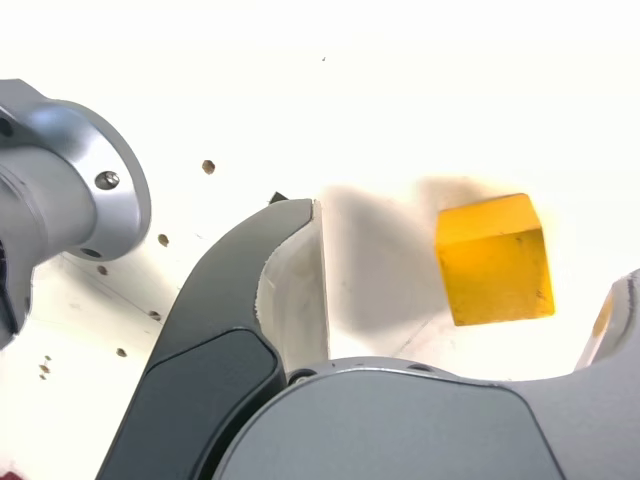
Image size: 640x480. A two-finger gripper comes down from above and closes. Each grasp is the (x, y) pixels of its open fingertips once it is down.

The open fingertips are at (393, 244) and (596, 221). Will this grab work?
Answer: Yes

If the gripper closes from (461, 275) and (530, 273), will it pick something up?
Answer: No

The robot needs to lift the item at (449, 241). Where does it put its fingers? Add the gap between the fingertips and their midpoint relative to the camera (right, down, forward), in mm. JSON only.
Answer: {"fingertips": [[422, 260], [565, 236]], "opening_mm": 63, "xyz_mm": [81, 4, 183]}

